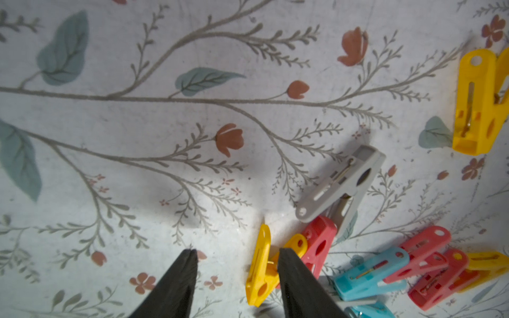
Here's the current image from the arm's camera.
> Estimate the sideways and vertical offset of the yellow clothespin at (261, 265) from the gripper's line of sight.
Shift it 12 mm right and 14 mm down.
> Distance the end effector must still advance to draw even with the yellow clothespin at (261, 265)?
The yellow clothespin at (261, 265) is 5 mm ahead.
